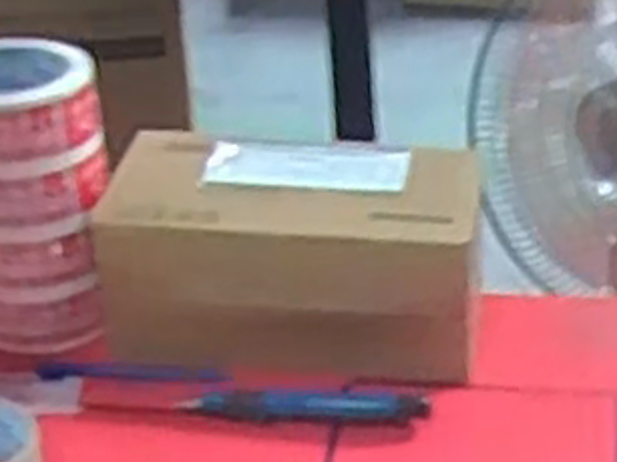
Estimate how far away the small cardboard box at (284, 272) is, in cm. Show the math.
Edge pixels: (92, 243), (478, 267)
Physical size ~ 27.8 cm
Size in the image = sqrt((478 - 92)**2 + (267 - 243)**2) = 387 px
Focal length ~ 1360 px
Distance = focal length * physical size / size in the image = 1360 * 27.8 / 387 = 97.7 cm
